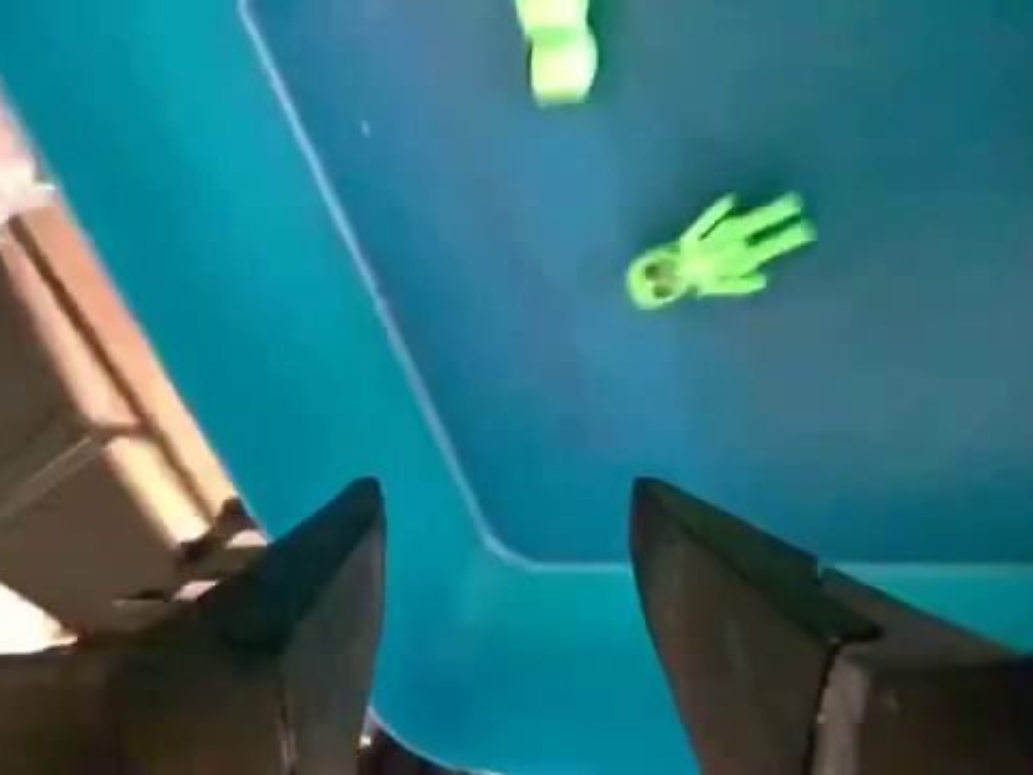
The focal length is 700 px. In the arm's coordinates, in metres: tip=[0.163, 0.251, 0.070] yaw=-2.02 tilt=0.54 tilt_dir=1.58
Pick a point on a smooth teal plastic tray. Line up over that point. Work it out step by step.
Smooth teal plastic tray: at (956, 433)
Going straight down, the gripper lands at: (645, 315)
Offset right in the picture ≈ 0.067 m
Offset up in the picture ≈ -0.012 m
Picture right, in the arm's axes = (cos(yaw), sin(yaw)) = (cos(-2.02), sin(-2.02)) = (-0.434, -0.901)
Picture up, in the arm's axes = (-sin(yaw), cos(yaw)) = (0.901, -0.434)
Move = offset right × picture right + offset up × picture up = 0.067 × (-0.434, -0.901) + (-0.012) × (0.901, -0.434) = (-0.040, -0.055) m
Target = tip + move = (0.163, 0.251) + (-0.040, -0.055) = (0.123, 0.196) m
Length of the move = √((-0.040)² + (-0.055)²) = 0.068 m
Lined up to begin with (within 0.02 m)? 0.068 ≥ 0.02, so no
